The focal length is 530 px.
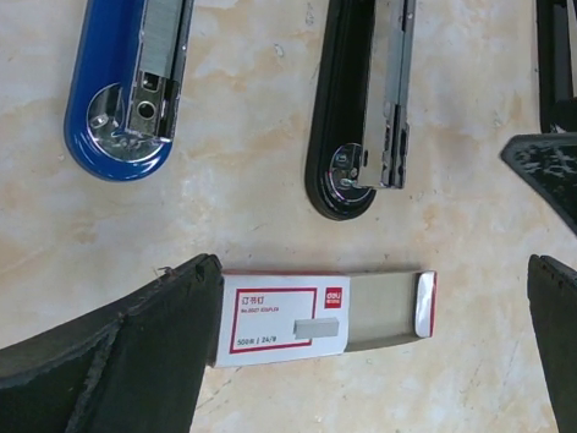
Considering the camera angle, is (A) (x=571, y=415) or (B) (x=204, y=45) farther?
(B) (x=204, y=45)

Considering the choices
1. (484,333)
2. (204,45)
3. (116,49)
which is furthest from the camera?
(484,333)

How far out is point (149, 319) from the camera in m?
0.11

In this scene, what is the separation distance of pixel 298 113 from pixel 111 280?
0.11 meters

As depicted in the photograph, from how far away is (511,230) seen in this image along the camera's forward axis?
0.35 m

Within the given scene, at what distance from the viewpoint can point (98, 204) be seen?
207 millimetres

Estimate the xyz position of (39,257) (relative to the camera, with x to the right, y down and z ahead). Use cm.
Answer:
(-8.5, 1.4, 19.8)

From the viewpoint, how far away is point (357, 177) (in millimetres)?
253

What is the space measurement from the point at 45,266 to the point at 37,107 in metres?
0.06

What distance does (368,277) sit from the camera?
0.28 metres

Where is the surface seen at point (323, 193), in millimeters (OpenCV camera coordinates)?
(18, -11, 251)

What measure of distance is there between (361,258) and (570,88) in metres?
0.23

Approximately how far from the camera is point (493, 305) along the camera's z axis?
0.34 metres

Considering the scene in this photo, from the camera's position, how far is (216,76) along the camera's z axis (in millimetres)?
228

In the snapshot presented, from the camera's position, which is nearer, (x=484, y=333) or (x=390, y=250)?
(x=390, y=250)

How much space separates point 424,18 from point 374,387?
20.8 centimetres

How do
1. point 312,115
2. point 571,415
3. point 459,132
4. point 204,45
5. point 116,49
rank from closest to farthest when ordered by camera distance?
point 571,415, point 116,49, point 204,45, point 312,115, point 459,132

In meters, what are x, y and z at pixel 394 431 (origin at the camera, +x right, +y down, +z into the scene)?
(0.061, 0.122, 0.297)

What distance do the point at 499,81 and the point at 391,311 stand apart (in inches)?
6.69

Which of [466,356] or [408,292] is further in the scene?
[466,356]

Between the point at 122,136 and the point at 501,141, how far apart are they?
24.5 centimetres

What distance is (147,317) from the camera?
0.353 feet

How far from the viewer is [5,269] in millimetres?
193
